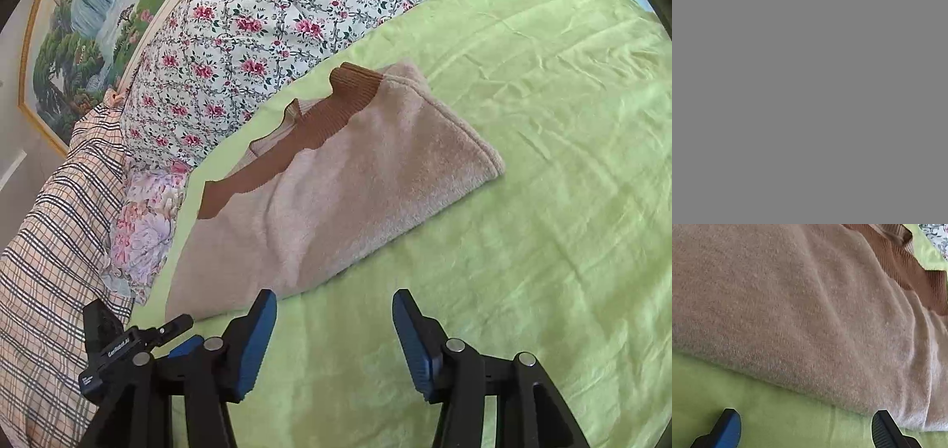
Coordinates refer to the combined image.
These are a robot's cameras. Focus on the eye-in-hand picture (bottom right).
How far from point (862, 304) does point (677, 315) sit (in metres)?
0.143

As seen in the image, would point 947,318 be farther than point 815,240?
Yes

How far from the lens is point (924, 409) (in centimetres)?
21.7

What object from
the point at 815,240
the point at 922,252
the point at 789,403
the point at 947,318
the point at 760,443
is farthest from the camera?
the point at 922,252

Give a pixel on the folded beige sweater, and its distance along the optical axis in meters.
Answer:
[772, 291], 0.146 meters

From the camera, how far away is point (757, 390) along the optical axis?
0.124m

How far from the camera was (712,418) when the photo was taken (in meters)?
0.104

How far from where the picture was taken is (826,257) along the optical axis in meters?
0.188

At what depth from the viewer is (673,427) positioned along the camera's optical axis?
9.0 cm

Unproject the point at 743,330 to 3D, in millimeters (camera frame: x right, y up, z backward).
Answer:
(-36, 3, -128)

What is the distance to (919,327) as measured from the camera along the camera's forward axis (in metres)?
0.255

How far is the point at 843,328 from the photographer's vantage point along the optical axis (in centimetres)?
17.3

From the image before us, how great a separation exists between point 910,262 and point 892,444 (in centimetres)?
33.9

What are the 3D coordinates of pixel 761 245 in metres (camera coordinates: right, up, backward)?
(-0.032, 0.061, -0.153)

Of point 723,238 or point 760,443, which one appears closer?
point 760,443

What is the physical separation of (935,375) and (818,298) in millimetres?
202

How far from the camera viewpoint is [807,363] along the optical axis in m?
0.144

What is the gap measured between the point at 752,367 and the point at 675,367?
0.040 meters
